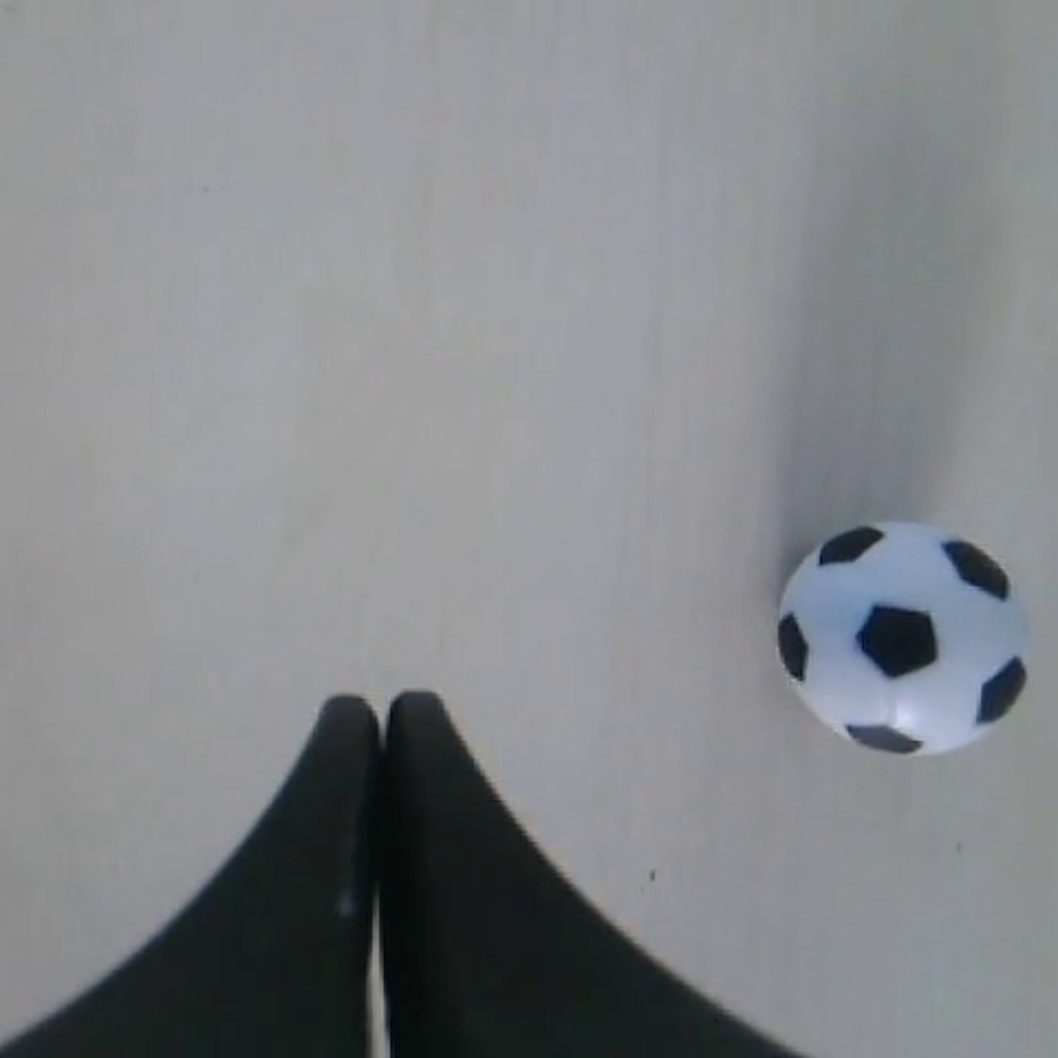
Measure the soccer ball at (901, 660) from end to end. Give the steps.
Actual span ≈ 3.3 cm
Edge pixels: (897, 753), (909, 522)
Span in pixels = sqrt((909 - 897)^2 + (753 - 522)^2) = 231 px
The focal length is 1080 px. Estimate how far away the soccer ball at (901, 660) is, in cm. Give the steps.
Distance from the camera = focal length * actual span / span in pixels = 1080 * 3.3 / 231 = 15.4 cm
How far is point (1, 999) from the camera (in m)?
0.169
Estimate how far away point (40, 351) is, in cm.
16.5
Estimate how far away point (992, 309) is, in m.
0.186
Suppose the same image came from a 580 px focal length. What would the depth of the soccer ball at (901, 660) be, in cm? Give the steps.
Distance from the camera = focal length * actual span / span in pixels = 580 * 3.3 / 231 = 8.3 cm
